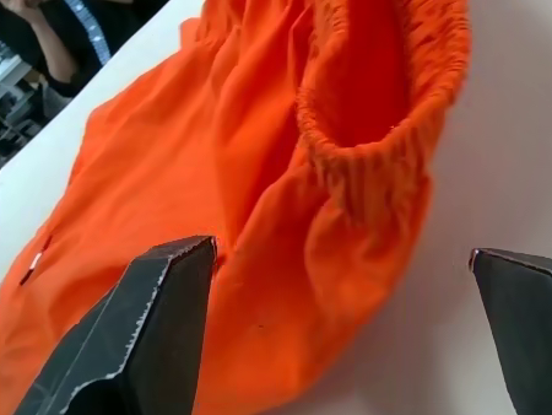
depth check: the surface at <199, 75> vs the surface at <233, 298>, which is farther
Looks like the surface at <199, 75>.
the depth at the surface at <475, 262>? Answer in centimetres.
Approximately 10.3 cm.
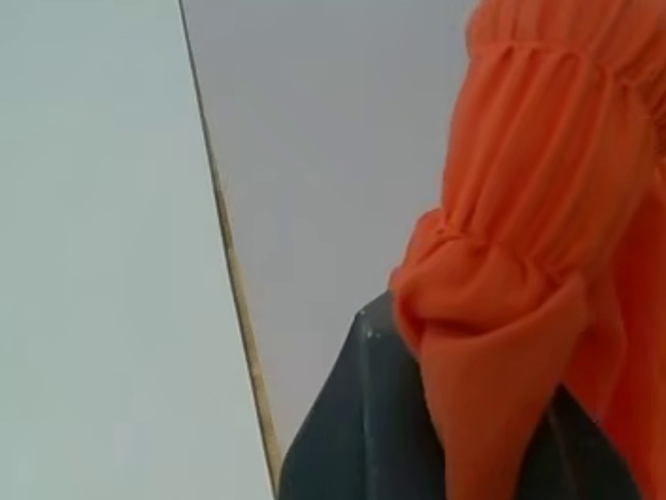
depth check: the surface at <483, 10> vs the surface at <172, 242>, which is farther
Looks like the surface at <172, 242>.
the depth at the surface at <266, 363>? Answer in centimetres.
Approximately 33.9 cm.
